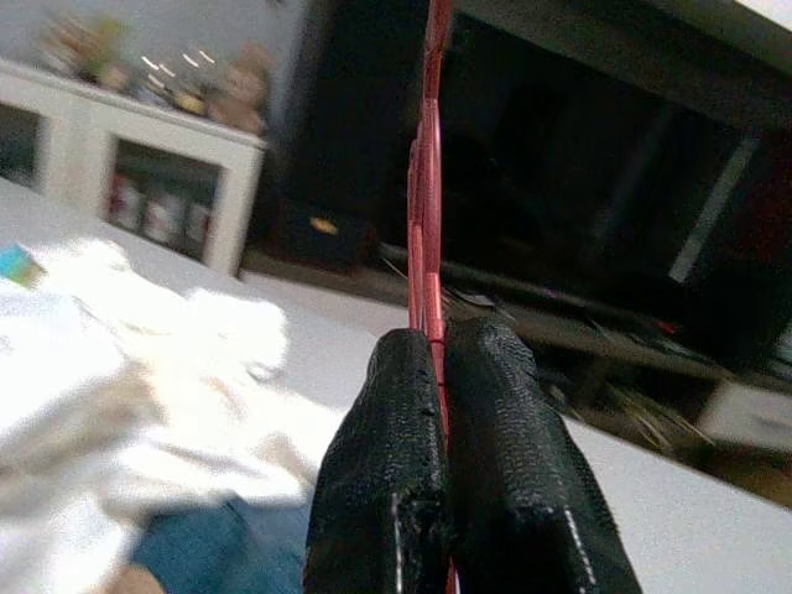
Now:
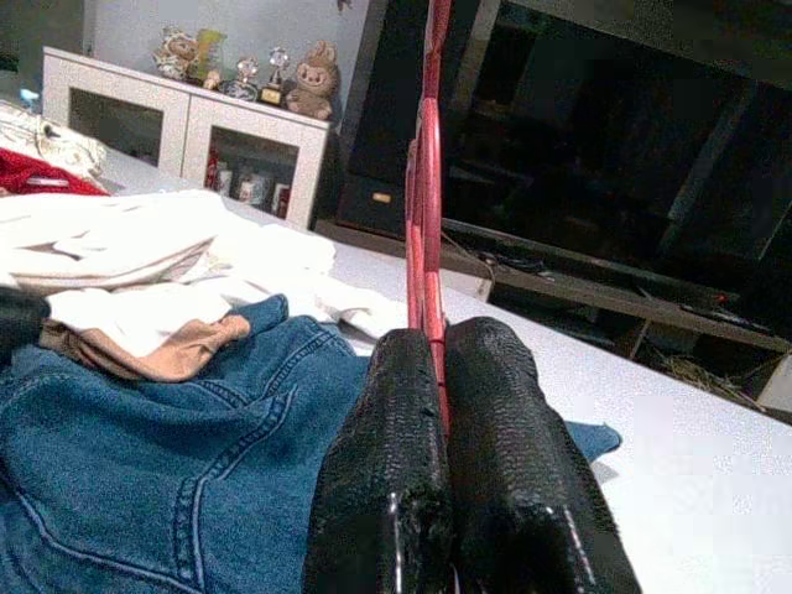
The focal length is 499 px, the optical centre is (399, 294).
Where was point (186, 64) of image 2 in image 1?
[81, 60]
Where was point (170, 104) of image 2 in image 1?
[59, 108]
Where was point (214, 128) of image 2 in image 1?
[117, 139]
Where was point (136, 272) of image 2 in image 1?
out of view
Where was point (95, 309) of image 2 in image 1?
out of view
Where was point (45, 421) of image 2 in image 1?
out of view
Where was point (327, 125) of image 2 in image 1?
[258, 141]
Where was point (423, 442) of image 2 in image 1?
on the gripper
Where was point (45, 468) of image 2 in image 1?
out of view
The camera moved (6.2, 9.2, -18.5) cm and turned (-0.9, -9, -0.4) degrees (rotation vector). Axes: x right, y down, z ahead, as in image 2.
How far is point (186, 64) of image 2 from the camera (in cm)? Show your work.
Match in image 1: (81, 60)
Lens distortion: small
With the camera's turn undone = (81, 60) rotated by (0.9, 9, 0.4) degrees = (182, 68)
Shift in x = 182 − 186 = -4 px, too small to triangulate
Depth by eye ≈ 156.5 cm
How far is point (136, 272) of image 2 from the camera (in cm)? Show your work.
Match in image 1: out of view, so can't triangulate
Depth by eye ≈ 41.6 cm
